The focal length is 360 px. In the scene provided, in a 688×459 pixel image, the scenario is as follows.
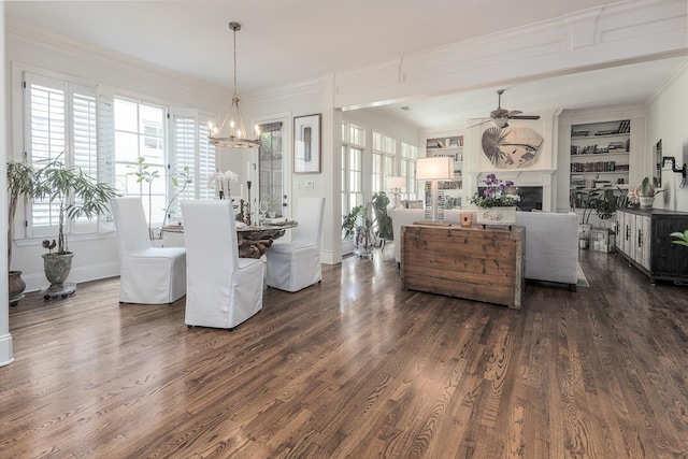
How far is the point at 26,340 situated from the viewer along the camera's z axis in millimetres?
2480

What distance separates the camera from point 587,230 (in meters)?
7.00

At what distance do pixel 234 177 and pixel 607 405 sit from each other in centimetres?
302

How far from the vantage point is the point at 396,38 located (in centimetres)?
386

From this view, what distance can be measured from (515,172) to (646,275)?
12.7 feet

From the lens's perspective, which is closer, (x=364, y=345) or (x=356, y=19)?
(x=364, y=345)

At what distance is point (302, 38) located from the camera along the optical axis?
3.86 metres

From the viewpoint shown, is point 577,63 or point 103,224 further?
point 103,224

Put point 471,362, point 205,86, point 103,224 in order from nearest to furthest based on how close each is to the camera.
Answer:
point 471,362
point 103,224
point 205,86

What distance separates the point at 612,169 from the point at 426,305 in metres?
6.45

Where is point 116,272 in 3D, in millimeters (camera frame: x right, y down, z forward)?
(-2829, 535, 4492)

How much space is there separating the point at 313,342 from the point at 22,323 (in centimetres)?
231

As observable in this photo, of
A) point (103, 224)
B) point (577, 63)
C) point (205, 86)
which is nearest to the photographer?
point (577, 63)

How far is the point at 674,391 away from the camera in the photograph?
6.07 feet

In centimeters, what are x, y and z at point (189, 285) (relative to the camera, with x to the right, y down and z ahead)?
(-118, 43, 277)

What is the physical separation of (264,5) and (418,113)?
499 cm

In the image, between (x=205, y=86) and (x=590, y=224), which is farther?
(x=590, y=224)

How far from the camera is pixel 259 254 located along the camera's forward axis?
348 centimetres

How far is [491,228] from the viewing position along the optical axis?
3471 millimetres

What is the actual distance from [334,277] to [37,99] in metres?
3.67

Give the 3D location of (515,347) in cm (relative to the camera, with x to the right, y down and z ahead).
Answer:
(114, 79, 241)

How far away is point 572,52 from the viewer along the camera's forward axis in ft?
11.3

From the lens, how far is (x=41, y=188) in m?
3.39
